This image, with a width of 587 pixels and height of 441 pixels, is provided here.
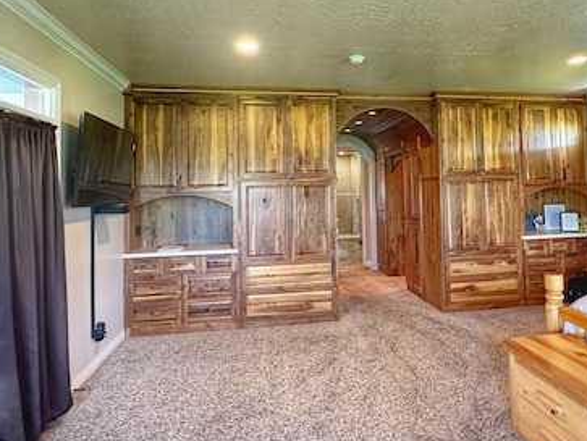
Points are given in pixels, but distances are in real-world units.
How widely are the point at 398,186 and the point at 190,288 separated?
136 inches

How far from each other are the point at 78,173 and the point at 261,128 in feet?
6.55

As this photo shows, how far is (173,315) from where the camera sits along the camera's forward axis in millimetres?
4509

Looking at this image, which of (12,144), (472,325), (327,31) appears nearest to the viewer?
(12,144)

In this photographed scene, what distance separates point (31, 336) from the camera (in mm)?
2390

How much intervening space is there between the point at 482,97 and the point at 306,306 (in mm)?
3224

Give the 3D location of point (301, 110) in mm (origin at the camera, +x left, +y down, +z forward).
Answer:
(-119, -1263, 4507)

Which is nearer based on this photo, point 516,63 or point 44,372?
point 44,372

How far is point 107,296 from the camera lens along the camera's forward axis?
403cm

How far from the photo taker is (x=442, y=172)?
469cm

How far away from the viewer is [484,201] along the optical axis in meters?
4.73

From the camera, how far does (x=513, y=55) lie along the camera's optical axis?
10.5ft

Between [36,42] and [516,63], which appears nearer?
[36,42]

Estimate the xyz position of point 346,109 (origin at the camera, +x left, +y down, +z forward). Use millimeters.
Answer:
(-656, -1343, 4674)

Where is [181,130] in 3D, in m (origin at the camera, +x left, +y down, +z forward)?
(1.16, -1.01, 4.49)

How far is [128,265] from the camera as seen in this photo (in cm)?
441

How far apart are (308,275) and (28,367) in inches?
107

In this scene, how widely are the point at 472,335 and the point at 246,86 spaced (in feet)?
11.2

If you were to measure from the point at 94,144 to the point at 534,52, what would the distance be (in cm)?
356

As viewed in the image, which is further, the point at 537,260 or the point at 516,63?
the point at 537,260

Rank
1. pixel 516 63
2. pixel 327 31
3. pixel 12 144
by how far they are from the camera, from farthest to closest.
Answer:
pixel 516 63 > pixel 327 31 > pixel 12 144

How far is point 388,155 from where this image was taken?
21.9 ft

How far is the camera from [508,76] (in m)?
3.86
